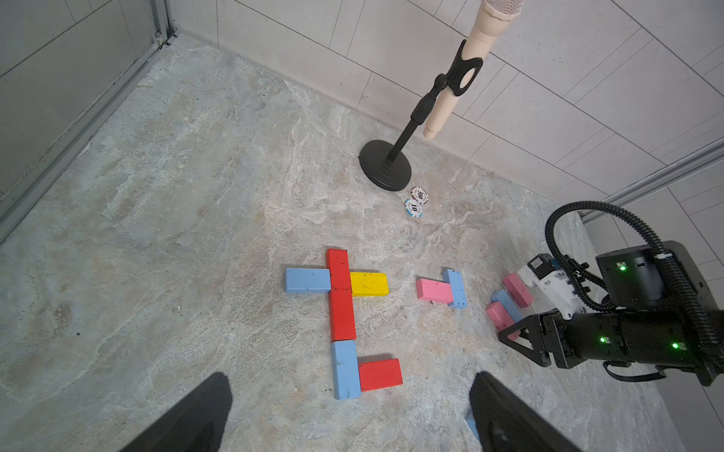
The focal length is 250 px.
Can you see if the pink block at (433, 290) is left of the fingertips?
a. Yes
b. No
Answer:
b
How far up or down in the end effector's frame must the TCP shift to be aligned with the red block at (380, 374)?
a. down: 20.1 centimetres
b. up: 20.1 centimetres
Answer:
a
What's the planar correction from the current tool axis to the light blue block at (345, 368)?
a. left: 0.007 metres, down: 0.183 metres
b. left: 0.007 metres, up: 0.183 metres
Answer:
a
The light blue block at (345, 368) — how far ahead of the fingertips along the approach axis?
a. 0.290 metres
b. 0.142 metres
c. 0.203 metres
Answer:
b
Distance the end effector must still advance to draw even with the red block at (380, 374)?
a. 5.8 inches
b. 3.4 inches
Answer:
a
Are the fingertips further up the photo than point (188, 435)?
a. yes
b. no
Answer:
a
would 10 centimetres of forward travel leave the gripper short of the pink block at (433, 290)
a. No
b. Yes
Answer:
b
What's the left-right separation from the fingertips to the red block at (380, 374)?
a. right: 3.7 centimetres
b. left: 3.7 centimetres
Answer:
a
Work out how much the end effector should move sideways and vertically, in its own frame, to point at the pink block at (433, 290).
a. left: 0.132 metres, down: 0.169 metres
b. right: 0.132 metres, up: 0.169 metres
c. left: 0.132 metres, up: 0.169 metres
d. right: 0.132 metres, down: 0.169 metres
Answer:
d
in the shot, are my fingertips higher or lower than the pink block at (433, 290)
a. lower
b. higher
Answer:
a
